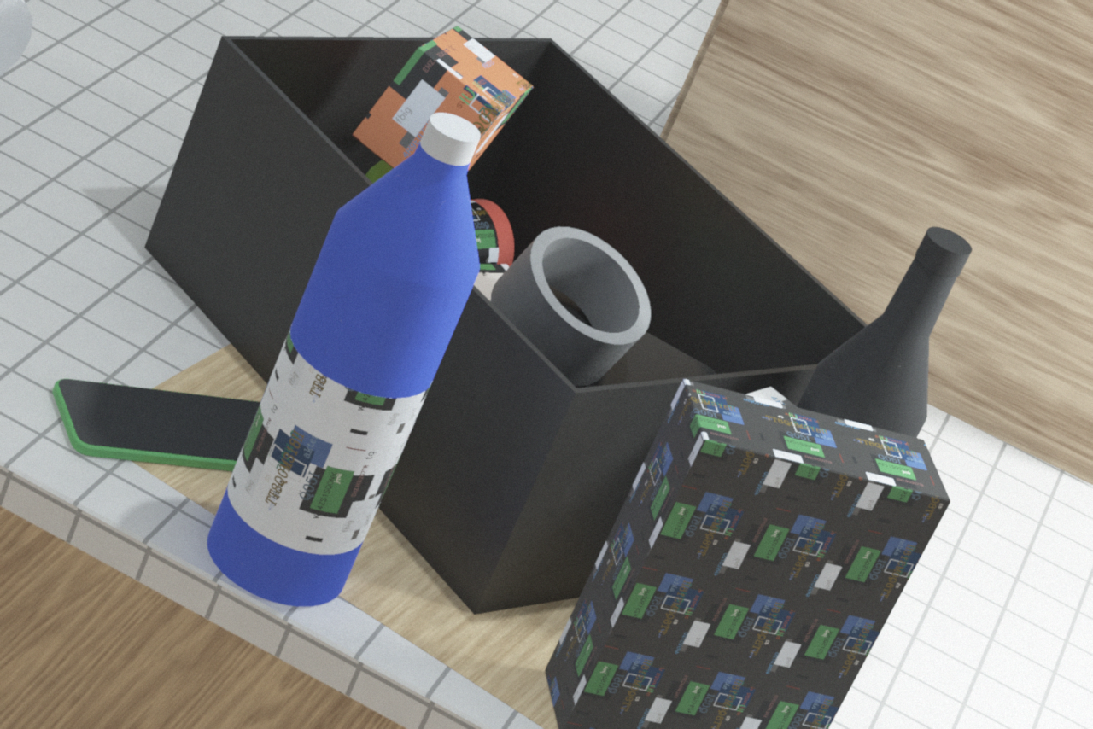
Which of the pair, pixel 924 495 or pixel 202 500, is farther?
pixel 202 500

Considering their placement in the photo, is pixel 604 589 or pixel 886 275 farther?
pixel 886 275

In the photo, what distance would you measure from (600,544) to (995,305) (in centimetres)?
52.1

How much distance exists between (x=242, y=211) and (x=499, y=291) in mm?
182

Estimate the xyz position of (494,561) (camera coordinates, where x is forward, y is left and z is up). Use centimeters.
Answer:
(188.4, 3.2, -12.0)

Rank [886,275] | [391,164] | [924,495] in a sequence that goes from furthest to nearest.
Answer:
[886,275], [391,164], [924,495]

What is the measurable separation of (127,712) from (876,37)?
1047mm

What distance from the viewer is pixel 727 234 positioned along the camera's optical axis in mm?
2131

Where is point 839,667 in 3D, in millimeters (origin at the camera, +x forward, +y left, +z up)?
(1830, -174, -179)

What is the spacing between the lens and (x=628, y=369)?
2051mm

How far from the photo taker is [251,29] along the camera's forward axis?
8.154 ft

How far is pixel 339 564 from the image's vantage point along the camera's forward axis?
1.836 meters

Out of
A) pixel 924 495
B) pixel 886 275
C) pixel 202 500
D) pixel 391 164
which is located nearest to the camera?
pixel 924 495

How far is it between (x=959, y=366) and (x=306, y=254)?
1.961 feet

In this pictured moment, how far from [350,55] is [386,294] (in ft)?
1.436

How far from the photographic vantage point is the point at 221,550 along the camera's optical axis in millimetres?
1837

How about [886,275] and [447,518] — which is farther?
[886,275]

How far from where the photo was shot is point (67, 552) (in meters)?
3.060

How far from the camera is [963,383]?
2.364 m

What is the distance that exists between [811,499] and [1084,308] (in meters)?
0.622

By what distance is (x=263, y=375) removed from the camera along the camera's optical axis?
6.691 feet

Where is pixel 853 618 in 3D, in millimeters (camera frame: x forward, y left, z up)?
(1811, -180, -149)

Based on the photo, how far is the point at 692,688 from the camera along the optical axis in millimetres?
1822
